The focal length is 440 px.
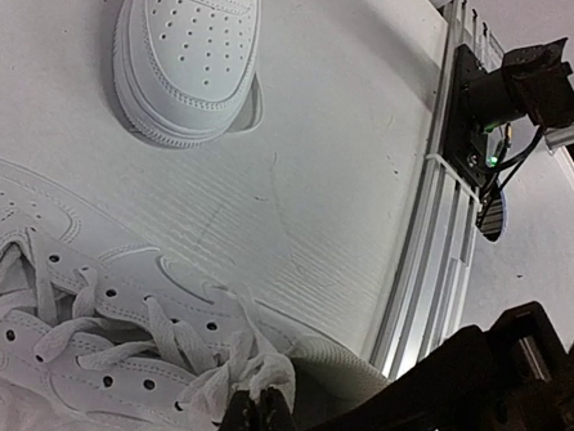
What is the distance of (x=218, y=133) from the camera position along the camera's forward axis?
0.855 feet

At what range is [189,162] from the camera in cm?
27.0

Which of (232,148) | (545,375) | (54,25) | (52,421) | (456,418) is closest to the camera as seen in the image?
(545,375)

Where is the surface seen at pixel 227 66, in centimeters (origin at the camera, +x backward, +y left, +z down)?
(-23.5, 3.3, -8.4)

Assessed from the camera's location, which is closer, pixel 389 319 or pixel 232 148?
pixel 232 148

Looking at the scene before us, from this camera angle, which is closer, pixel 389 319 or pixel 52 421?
pixel 52 421

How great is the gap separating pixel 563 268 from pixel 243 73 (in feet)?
2.076

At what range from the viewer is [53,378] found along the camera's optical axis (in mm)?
134

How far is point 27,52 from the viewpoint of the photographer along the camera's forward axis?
21.3 centimetres

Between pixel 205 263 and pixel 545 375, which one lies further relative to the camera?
pixel 205 263

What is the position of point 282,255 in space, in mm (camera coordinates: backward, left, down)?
(-301, 3, 27)

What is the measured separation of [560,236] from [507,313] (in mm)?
626

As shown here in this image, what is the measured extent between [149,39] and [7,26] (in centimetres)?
9.5

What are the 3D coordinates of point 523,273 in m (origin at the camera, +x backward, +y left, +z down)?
(-0.515, -0.308, 0.080)

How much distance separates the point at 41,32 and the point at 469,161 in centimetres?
41.9

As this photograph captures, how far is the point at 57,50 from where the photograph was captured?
225 millimetres

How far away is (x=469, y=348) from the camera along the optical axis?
0.129 metres

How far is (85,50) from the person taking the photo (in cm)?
23.7

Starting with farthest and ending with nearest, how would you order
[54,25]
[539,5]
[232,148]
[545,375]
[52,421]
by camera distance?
1. [539,5]
2. [232,148]
3. [54,25]
4. [52,421]
5. [545,375]

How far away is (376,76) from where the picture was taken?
1.343 ft

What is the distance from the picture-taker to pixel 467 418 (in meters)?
0.149

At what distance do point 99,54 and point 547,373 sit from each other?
281 mm

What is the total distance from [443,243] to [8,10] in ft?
1.327
